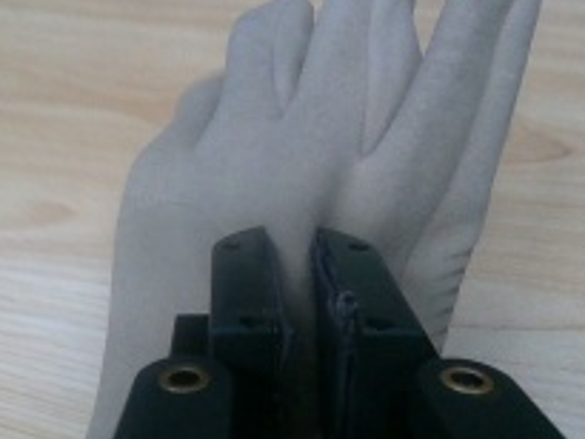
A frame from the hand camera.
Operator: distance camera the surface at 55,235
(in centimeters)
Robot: 20.3
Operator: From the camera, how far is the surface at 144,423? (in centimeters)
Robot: 6.1
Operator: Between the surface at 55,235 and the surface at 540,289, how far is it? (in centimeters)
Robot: 15.5
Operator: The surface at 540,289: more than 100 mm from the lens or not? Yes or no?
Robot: yes
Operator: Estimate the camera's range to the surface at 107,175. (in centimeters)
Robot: 21.9
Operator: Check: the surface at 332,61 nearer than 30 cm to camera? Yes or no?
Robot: yes
